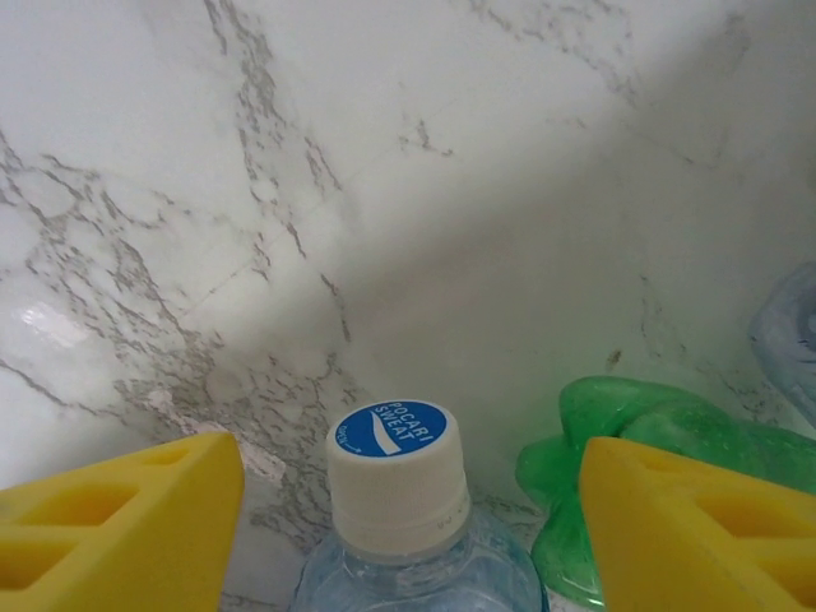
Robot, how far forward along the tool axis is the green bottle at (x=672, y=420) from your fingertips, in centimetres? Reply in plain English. The approach depth from the fingertips to the green bottle at (x=672, y=420) is about 2.3cm.
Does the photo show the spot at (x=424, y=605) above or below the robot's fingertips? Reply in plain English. In the photo, the spot at (x=424, y=605) is below the robot's fingertips.
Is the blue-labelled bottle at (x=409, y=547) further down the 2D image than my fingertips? Yes.
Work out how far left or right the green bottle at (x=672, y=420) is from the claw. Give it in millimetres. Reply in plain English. The lateral move that lines the hand up with the green bottle at (x=672, y=420) is 63mm to the right.
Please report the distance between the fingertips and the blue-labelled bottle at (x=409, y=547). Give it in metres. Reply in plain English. The gap between the jaw tips and the blue-labelled bottle at (x=409, y=547) is about 0.021m.
